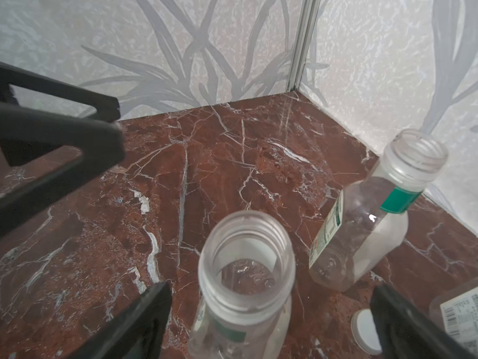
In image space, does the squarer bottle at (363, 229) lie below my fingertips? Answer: no
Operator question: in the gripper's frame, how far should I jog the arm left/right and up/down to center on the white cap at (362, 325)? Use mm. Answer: 106 mm right, 171 mm down
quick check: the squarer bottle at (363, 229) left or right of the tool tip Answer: right
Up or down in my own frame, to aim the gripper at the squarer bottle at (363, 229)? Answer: down
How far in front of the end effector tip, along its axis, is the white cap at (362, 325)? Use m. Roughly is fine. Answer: 0.08 m
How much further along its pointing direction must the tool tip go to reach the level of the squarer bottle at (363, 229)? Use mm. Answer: 91 mm
